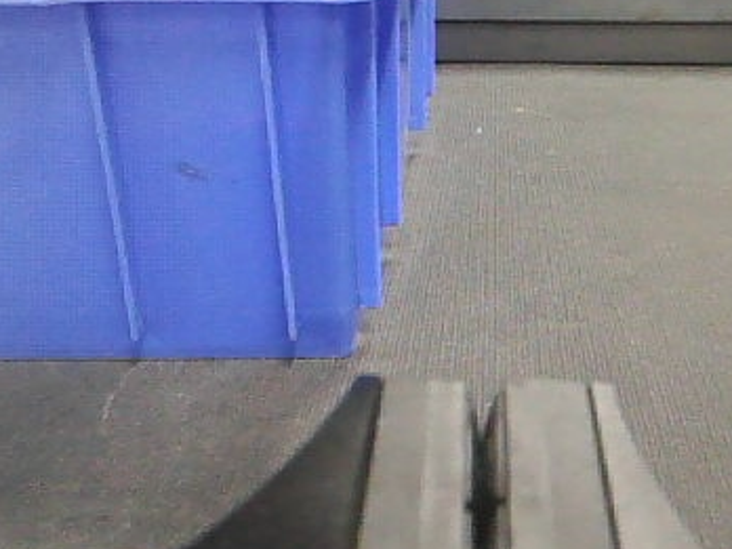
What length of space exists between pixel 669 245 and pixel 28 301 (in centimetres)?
33.0

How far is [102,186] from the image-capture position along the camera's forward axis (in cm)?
41.0

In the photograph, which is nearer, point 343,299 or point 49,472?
point 49,472

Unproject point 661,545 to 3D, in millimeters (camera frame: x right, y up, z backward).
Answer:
(24, -22, -85)

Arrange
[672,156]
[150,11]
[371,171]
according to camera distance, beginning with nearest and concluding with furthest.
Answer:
[150,11]
[371,171]
[672,156]

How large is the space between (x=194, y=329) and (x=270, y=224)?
60 millimetres

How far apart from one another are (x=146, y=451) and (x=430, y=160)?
0.376 meters

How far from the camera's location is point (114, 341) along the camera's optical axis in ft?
1.467

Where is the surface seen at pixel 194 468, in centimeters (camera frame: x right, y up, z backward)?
(-6.0, -6.8, -37.9)

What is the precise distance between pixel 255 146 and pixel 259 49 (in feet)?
0.127

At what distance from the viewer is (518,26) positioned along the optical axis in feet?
3.156

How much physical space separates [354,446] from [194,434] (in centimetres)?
30.8

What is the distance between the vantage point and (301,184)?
40.7 cm

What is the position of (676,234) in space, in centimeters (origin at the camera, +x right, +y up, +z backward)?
(17.6, 2.3, -57.7)

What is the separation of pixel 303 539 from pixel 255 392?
34.5 centimetres

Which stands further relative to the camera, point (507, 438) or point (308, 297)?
point (308, 297)

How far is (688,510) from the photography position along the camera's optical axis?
348mm

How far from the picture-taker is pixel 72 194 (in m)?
0.413

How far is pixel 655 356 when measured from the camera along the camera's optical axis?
445mm

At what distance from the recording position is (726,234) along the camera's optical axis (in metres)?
0.575

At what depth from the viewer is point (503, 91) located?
882 mm

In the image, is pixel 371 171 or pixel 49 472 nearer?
pixel 49 472

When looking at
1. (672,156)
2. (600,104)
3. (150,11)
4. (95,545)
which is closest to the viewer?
(95,545)
